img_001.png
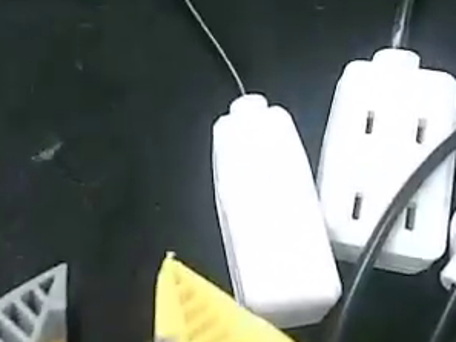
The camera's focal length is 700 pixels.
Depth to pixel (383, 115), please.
about 171 mm
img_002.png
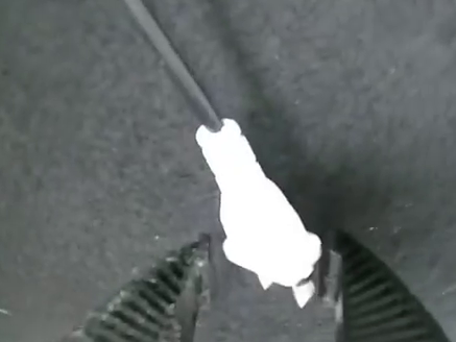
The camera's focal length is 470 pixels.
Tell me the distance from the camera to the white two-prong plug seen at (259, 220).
about 111 mm
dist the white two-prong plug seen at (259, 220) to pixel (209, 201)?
about 16 mm
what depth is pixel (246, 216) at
about 112 mm
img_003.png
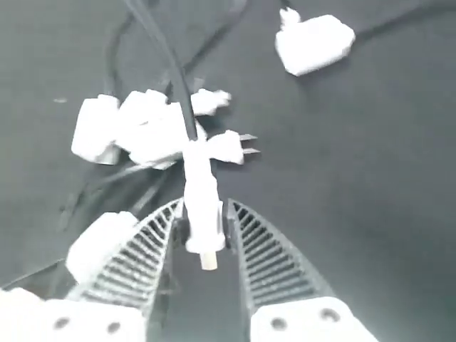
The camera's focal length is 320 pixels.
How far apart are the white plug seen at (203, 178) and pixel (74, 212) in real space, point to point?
about 184 mm
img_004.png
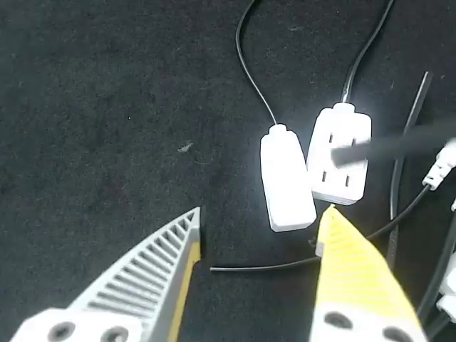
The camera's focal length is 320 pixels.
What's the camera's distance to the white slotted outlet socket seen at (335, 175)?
about 162 mm
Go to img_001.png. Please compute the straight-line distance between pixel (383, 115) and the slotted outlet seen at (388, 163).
about 12 mm
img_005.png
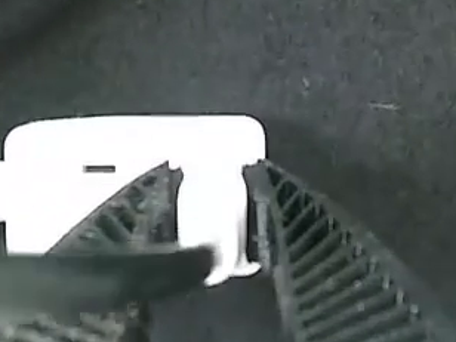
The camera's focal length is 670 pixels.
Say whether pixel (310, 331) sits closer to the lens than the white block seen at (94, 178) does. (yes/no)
yes
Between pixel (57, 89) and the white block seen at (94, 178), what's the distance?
about 26 mm
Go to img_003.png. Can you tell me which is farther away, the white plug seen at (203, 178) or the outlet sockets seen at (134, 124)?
the outlet sockets
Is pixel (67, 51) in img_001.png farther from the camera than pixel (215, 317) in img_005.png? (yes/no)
yes
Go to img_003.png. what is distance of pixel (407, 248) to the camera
about 224 mm
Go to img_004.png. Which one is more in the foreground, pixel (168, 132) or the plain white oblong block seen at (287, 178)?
the plain white oblong block seen at (287, 178)
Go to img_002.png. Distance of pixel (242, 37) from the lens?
about 98 mm
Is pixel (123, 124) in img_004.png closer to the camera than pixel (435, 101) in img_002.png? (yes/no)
no
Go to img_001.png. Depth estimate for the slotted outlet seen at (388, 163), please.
about 166 mm
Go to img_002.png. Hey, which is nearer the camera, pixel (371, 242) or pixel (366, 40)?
pixel (366, 40)
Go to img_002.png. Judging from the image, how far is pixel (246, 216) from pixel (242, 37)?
about 41 mm
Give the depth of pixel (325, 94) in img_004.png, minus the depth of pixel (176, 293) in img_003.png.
-49 mm
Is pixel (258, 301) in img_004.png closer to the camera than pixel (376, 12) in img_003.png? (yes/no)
yes
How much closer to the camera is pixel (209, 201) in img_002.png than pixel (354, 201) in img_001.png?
43 mm
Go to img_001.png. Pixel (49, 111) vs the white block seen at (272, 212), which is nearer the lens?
the white block seen at (272, 212)
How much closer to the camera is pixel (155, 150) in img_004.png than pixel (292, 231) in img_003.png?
48 mm
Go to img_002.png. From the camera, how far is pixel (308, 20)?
about 95 mm
